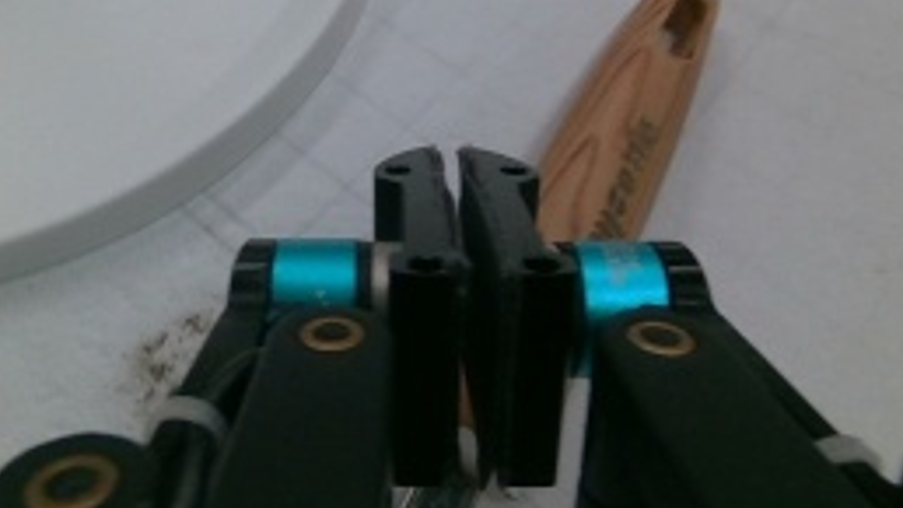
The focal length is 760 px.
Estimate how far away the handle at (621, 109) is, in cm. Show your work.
True size ≈ 2.0 cm
Edge pixels: (578, 92), (676, 131)
Apparent size = √((676 − 578)² + (131 − 92)²) = 105 px
Distance = focal length × true size / apparent size = 760 × 2.0 / 105 = 14.5 cm
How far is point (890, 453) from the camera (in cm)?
13.3
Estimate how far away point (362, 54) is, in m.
0.18
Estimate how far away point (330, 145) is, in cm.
16.5
